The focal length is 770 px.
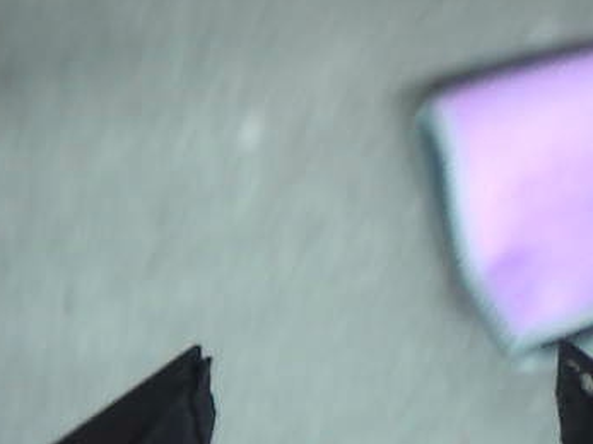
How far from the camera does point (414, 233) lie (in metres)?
0.301

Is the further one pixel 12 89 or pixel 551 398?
pixel 551 398

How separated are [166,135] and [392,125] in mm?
84

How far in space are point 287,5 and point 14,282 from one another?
0.446ft

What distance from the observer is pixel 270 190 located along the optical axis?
290 mm

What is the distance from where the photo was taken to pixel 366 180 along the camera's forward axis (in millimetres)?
296

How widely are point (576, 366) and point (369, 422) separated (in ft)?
0.645

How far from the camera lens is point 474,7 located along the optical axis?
0.298 metres

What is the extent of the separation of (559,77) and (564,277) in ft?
0.256

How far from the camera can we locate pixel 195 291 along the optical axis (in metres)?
0.288

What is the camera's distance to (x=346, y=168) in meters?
0.294

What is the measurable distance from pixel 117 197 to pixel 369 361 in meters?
0.112

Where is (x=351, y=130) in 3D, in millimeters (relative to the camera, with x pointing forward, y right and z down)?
(294, 21, -35)

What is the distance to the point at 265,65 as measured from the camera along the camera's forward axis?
287mm

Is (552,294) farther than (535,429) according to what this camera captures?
No

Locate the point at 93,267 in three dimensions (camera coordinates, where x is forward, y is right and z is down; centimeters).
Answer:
(28.2, -7.0, 1.5)

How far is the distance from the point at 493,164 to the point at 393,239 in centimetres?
4.8

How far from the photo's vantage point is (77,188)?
279mm

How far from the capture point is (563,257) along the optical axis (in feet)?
0.981

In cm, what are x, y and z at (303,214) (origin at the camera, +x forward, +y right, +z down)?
(29.3, 0.3, -0.3)
